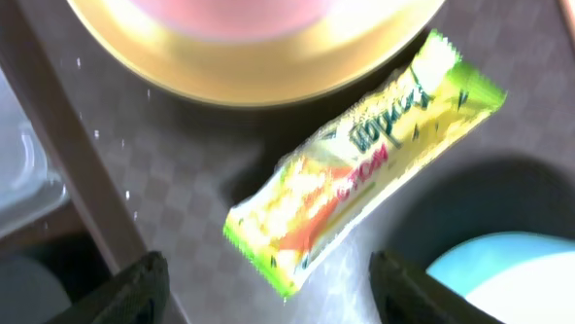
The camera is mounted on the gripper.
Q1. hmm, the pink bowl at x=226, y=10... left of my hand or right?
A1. Left for the pink bowl.

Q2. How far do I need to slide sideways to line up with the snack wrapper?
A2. 0.045 m to the right to line up with the snack wrapper.

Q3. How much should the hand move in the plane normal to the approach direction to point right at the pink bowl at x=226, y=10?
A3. The sideways and vertical offset from the gripper's axis to the pink bowl at x=226, y=10 is 0.018 m to the left and 0.068 m up.

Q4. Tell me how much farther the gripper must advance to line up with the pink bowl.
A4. 0.090 m in the pointing direction.

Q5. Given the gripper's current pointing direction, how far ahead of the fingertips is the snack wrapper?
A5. Looks like 0.058 m.

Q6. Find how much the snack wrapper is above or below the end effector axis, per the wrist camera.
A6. Just 0.010 m up.

